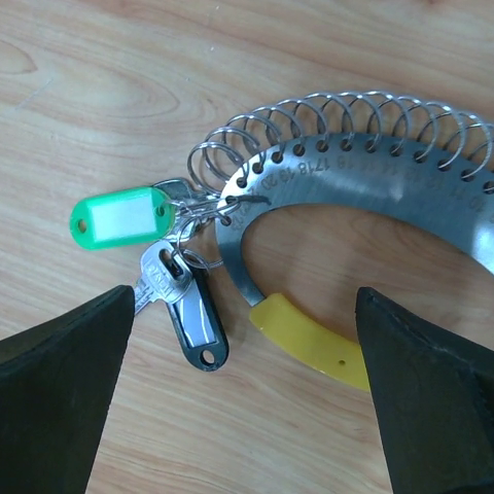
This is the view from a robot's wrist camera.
**gripper right or left of the green tag at (130, 216)?**
Right.

**Which side of the silver key at (166, 277) are the jaws on in the picture, left or right?**
Right.

**Would advancing the gripper 20 mm along its pointing direction leave the fingertips short of the point level with the green tag at (130, 216)?**
Yes.

